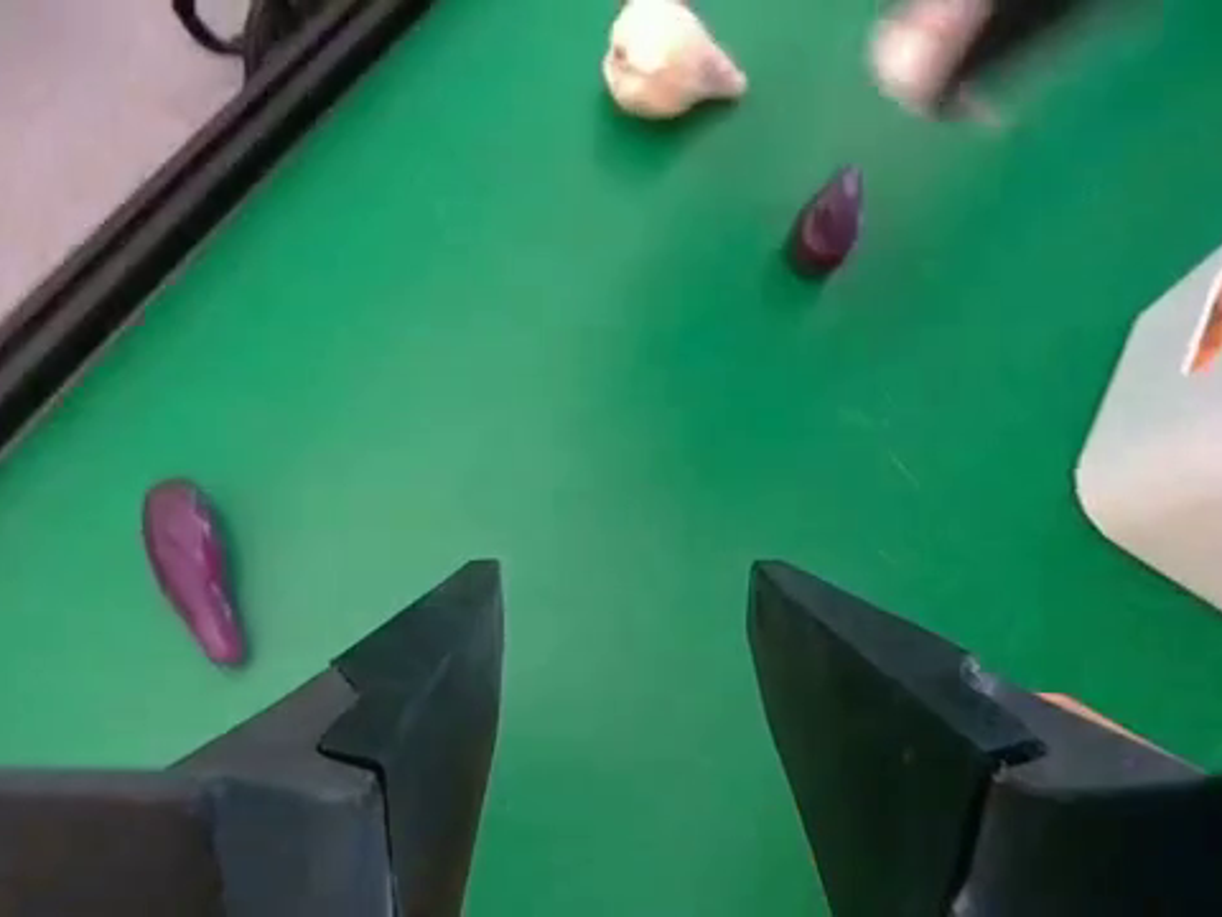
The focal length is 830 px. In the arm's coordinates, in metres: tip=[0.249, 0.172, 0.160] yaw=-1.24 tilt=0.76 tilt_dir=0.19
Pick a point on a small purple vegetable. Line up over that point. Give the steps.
Small purple vegetable: pixel (182, 520)
Going straight down, the gripper lands at: (522, 733)
Gap right in the image ~ -0.107 m
Gap up in the image ~ 0.058 m
Image right, in the arm's axes = (cos(yaw), sin(yaw)) = (cos(-1.24), sin(-1.24)) = (0.325, -0.946)
Image up, in the arm's axes = (-sin(yaw), cos(yaw)) = (0.946, 0.325)
Move = gap right * image right + gap up * image up = -0.107 * (0.325, -0.946) + 0.058 * (0.946, 0.325) = (0.020, 0.120) m
Target = tip + move = (0.249, 0.172) + (0.020, 0.120) = (0.269, 0.292) m
Distance to move = sqrt(0.020**2 + 0.120**2) = 0.122 m
Already lined up (within 0.02 m)? 0.122 >= 0.02, so no
